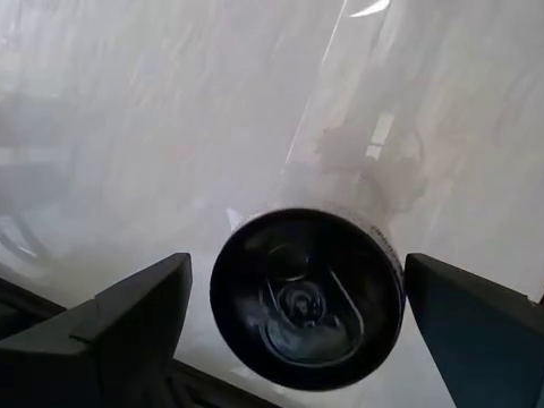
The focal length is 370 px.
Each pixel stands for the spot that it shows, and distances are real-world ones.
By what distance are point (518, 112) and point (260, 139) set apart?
0.169 metres

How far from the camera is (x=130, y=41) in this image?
0.267m

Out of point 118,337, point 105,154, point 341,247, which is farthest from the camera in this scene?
point 105,154

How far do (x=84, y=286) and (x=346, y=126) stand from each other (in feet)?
0.818

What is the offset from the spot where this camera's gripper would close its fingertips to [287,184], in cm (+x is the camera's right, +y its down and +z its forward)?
(0.1, -3.4, 15.6)

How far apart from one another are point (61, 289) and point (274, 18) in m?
0.278

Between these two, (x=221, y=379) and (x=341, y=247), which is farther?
(x=221, y=379)

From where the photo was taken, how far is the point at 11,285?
319 mm

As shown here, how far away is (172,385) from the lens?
284 millimetres

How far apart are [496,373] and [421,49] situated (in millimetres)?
218

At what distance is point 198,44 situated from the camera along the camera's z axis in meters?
0.259

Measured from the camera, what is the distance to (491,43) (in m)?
0.229

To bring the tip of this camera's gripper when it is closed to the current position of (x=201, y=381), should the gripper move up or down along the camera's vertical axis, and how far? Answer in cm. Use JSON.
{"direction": "down", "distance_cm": 12.4}

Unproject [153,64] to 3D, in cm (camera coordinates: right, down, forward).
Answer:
(-8.6, -10.2, 26.7)

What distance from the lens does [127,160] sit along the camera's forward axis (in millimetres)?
283

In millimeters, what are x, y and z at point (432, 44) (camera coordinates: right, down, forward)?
(103, -102, 235)

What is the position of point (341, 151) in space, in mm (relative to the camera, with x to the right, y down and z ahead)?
(48, -36, 255)

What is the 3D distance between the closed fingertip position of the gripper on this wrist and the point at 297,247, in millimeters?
7

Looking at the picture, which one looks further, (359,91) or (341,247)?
(359,91)

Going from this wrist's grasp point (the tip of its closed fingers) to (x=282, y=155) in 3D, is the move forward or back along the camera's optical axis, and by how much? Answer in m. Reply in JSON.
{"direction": "forward", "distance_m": 0.153}

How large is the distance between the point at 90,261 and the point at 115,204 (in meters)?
0.056

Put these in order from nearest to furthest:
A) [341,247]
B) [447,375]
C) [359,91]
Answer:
[447,375]
[341,247]
[359,91]

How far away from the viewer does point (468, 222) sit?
24.9 centimetres

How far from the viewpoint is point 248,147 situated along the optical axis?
0.266 metres

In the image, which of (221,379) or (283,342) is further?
(221,379)

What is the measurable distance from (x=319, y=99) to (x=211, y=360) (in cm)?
22.2

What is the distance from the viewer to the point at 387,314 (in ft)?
0.352
